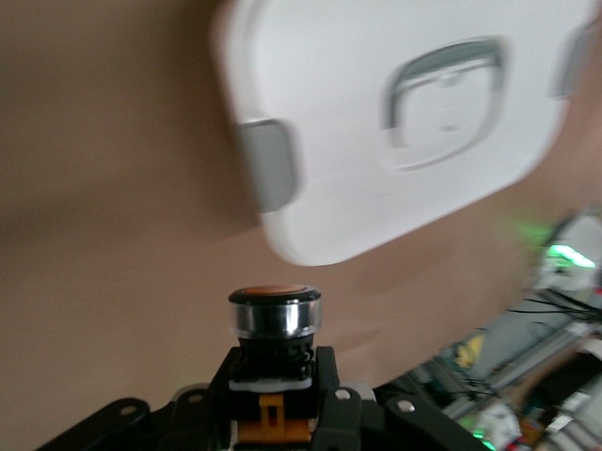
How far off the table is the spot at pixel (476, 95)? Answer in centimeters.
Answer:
15.5
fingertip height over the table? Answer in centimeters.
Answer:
27.4
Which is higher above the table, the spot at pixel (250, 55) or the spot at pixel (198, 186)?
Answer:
spot at pixel (250, 55)
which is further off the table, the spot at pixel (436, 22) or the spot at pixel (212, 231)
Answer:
spot at pixel (436, 22)
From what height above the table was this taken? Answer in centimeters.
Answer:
36.9
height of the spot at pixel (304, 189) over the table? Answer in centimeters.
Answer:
15.6
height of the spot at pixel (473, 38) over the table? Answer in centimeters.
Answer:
15.5
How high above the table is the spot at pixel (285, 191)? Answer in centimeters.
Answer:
15.7
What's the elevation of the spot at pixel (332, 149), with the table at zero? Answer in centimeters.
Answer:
15.6
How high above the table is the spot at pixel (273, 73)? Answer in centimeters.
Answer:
15.6
